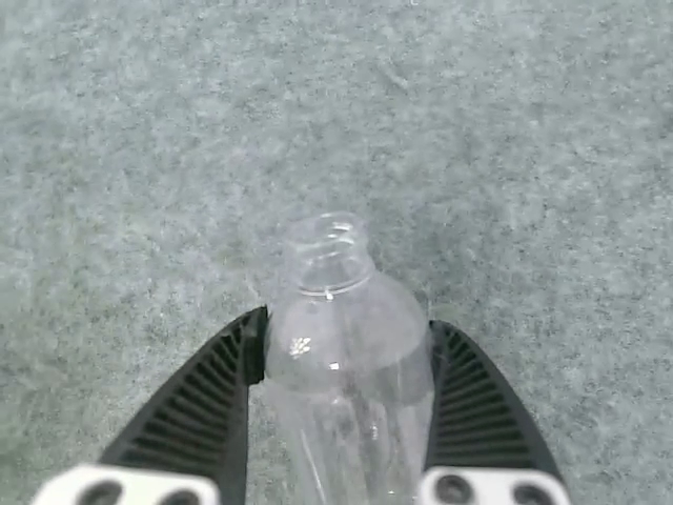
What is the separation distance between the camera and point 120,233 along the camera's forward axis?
23.9 cm

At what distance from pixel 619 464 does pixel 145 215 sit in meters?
0.251

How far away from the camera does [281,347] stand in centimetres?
13.9

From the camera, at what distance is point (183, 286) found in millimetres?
232

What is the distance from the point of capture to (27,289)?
229 mm

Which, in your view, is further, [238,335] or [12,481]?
[12,481]

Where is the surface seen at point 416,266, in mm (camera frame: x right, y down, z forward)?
(35, 7, 238)

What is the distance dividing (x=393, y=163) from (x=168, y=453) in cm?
20.0

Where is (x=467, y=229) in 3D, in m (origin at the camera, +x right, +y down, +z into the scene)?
(0.062, -0.012, 0.244)

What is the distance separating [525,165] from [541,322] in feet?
0.279

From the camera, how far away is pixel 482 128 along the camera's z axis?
26.4 centimetres

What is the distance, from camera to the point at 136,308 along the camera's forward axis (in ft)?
0.747

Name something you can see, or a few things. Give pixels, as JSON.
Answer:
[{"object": "clear bottle", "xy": [347, 348]}]

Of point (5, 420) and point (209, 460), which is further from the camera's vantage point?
point (5, 420)

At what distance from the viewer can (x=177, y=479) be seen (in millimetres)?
76

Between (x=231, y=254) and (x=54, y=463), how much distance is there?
11.8 centimetres

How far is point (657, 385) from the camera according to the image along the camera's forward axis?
0.219 metres

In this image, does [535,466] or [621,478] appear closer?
[535,466]
